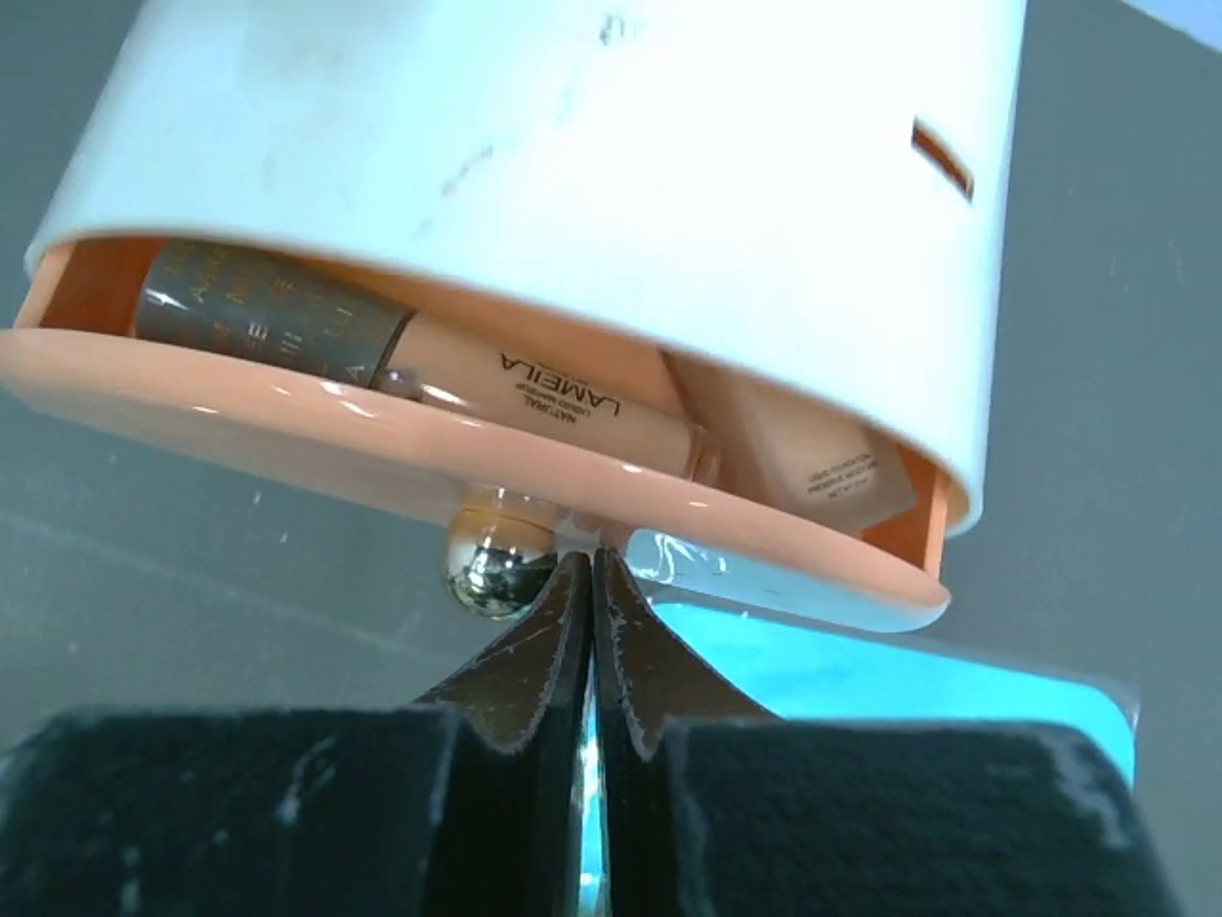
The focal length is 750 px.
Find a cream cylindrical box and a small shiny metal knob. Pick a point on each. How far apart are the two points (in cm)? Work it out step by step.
Cream cylindrical box: at (783, 218), depth ≈ 11.9 cm
Small shiny metal knob: at (503, 558), depth ≈ 13.1 cm
Gap in the image plane ≈ 7.2 cm
Depth gap = 13.1 − 11.9 = 1.2 cm
Straight-line distance = √(gap in the image plane² + depth gap²) = √(7.2² + 1.2²) = 7.3 cm
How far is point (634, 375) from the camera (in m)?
0.134
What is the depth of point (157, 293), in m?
0.119
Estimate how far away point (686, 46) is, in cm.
11.7
